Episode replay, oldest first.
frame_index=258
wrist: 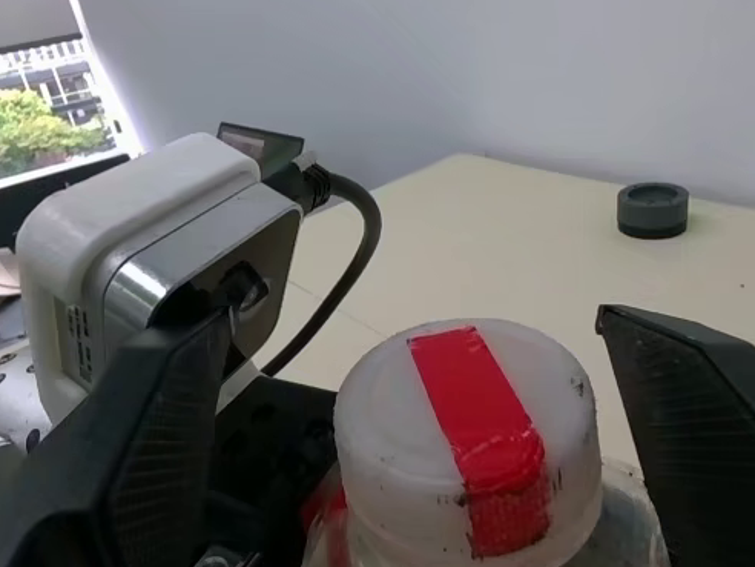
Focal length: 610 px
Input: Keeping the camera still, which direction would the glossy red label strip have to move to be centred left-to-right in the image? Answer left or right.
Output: left
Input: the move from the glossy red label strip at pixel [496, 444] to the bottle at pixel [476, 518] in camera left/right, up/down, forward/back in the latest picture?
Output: left 0.3 cm, then down 0.8 cm, then back 0.2 cm
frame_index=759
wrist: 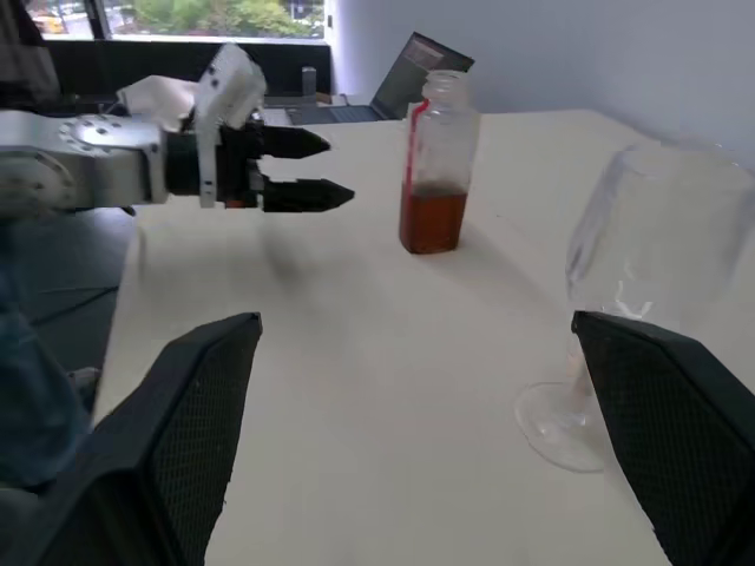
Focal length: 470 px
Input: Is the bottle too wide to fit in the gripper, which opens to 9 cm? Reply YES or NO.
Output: NO
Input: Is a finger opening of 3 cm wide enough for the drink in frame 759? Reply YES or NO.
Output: NO
